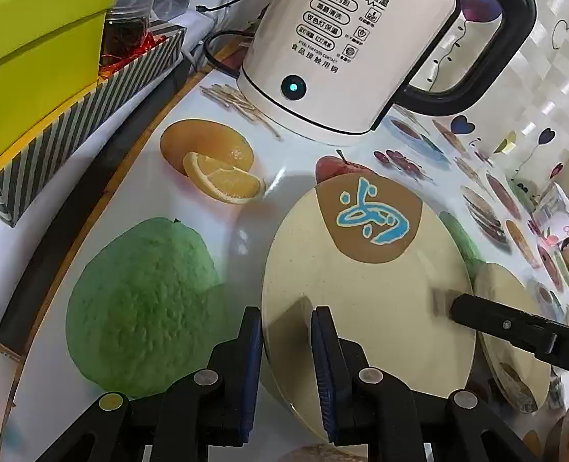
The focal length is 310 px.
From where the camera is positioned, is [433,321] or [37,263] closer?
[37,263]

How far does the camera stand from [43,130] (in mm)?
115

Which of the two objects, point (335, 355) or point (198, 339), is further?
point (198, 339)

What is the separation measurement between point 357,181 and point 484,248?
0.736 ft

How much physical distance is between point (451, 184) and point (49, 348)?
1.360ft

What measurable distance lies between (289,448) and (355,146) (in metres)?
0.26

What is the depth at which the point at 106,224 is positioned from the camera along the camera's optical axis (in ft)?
0.47

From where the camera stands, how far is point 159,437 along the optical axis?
0.05m

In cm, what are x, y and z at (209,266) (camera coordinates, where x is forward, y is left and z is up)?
(15.5, 3.8, -1.8)

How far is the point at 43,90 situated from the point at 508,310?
0.31 m

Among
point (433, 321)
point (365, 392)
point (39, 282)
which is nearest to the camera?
point (365, 392)

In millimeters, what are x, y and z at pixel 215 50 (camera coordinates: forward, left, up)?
(301, 77, 202)

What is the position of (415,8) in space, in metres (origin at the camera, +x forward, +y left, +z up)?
(0.170, -0.095, 0.162)

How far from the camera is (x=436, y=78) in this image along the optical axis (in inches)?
16.75

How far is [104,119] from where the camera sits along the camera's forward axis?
0.18 m

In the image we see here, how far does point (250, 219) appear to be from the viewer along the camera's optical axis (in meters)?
0.18

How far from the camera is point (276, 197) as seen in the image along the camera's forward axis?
20.3 cm

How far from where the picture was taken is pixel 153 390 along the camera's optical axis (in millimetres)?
111

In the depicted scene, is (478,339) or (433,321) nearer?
(433,321)

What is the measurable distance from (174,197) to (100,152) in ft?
0.23

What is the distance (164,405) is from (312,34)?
9.26 inches

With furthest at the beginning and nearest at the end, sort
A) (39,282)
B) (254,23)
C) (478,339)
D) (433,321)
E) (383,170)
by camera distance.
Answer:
1. (254,23)
2. (383,170)
3. (478,339)
4. (433,321)
5. (39,282)

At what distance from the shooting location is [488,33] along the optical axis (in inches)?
12.39
